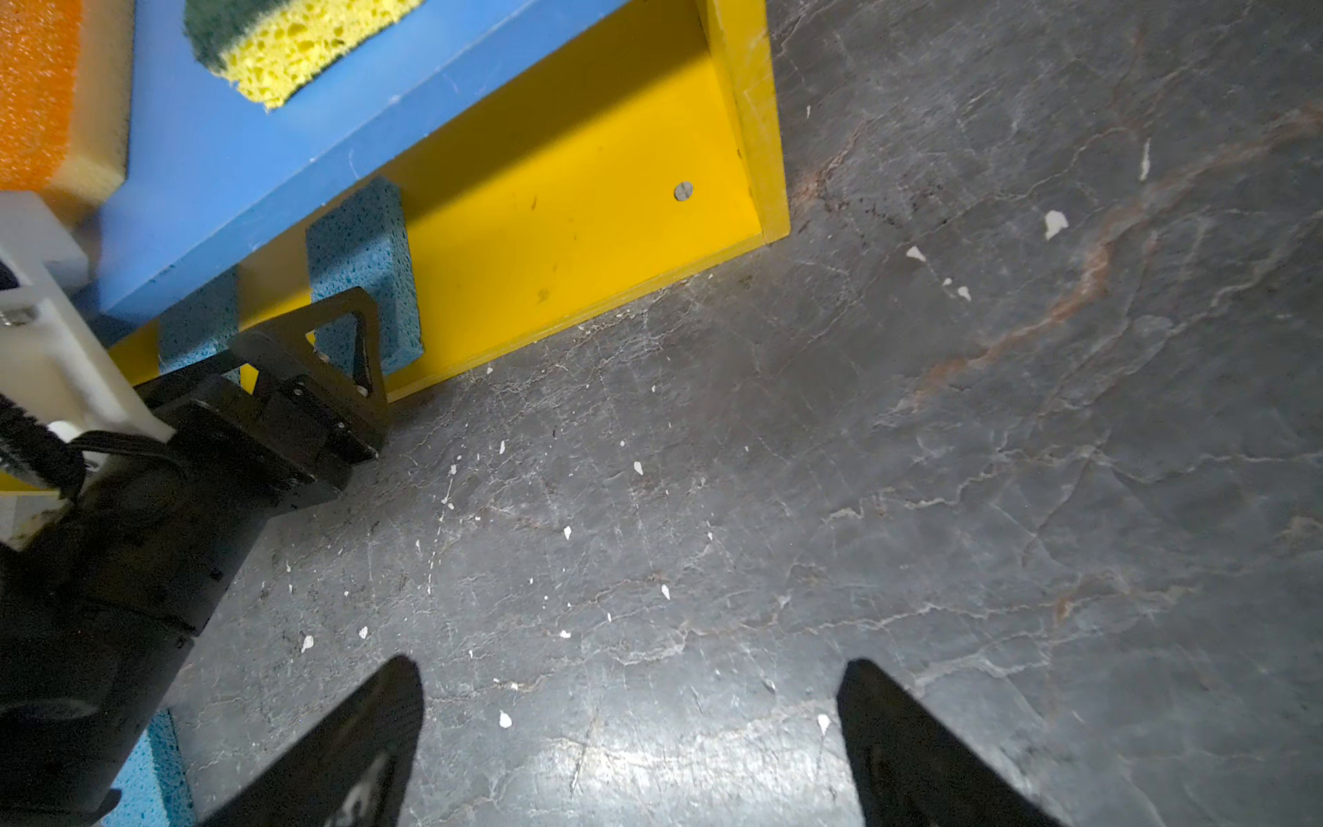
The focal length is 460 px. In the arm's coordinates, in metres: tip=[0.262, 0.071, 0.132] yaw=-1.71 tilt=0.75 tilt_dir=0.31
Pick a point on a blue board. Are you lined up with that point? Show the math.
Blue board: at (231, 170)
Spot straight below the gripper: (743, 589)
Offset right in the image ≈ -0.131 m
Offset up in the image ≈ 0.130 m
Image right, in the arm's axes = (cos(yaw), sin(yaw)) = (cos(-1.71), sin(-1.71)) = (-0.139, -0.990)
Image up, in the arm's axes = (-sin(yaw), cos(yaw)) = (0.990, -0.139)
Move = offset right × image right + offset up × image up = -0.131 × (-0.139, -0.990) + 0.130 × (0.990, -0.139) = (0.147, 0.112) m
Goal = tip + move = (0.262, 0.071) + (0.147, 0.112) = (0.409, 0.183) m
Distance to move = √(0.147² + 0.112²) = 0.185 m
Lined up (within 0.02 m)? 0.185 ≥ 0.02, so no
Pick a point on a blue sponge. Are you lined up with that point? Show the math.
Blue sponge: at (355, 236)
Spot straight below the gripper: (743, 589)
Offset right in the image ≈ -0.233 m
Offset up in the image ≈ 0.192 m
Image right, in the arm's axes = (cos(yaw), sin(yaw)) = (cos(-1.71), sin(-1.71)) = (-0.139, -0.990)
Image up, in the arm's axes = (-sin(yaw), cos(yaw)) = (0.990, -0.139)
Move = offset right × image right + offset up × image up = -0.233 × (-0.139, -0.990) + 0.192 × (0.990, -0.139) = (0.222, 0.204) m
Goal = tip + move = (0.262, 0.071) + (0.222, 0.204) = (0.484, 0.275) m
Distance to move = √(0.222² + 0.204²) = 0.301 m
Lined up (within 0.02 m)? 0.301 ≥ 0.02, so no
